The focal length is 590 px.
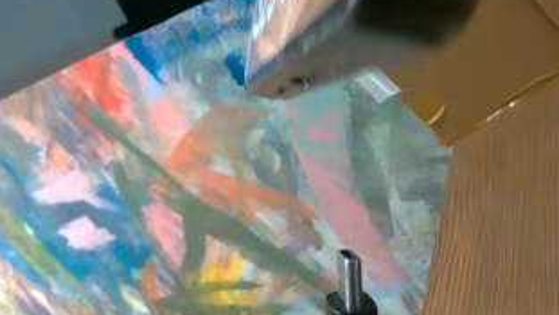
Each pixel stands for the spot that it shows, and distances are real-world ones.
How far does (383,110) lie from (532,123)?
0.736 ft

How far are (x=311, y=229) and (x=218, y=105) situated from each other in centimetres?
27.7

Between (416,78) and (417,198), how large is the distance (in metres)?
0.221

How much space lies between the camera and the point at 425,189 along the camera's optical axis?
0.873 m

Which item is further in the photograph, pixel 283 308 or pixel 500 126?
pixel 283 308

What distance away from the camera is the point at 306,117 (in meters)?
0.873

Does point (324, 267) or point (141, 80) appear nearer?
point (141, 80)

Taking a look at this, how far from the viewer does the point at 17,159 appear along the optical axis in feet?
3.935

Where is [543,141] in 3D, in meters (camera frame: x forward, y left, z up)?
(0.597, -0.282, 0.018)

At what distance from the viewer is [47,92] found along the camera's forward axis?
40.96 inches

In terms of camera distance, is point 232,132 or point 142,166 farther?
point 142,166

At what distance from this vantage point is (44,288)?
5.035ft

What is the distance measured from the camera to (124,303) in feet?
4.705

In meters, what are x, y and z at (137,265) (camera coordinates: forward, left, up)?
(1.303, 0.306, -0.236)

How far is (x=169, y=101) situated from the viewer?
95.3 centimetres

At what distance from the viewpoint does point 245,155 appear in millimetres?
971

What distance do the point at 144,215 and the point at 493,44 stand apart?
75.7cm

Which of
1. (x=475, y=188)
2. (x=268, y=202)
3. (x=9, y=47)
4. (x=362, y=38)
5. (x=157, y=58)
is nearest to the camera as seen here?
(x=362, y=38)

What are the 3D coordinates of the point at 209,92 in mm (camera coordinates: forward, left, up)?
(909, 103, 98)

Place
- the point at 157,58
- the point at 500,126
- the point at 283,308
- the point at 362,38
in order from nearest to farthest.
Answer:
1. the point at 362,38
2. the point at 500,126
3. the point at 157,58
4. the point at 283,308

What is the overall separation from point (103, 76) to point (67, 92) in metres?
0.092

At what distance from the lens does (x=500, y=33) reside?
0.667 metres

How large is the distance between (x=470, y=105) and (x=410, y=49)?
0.745 meters
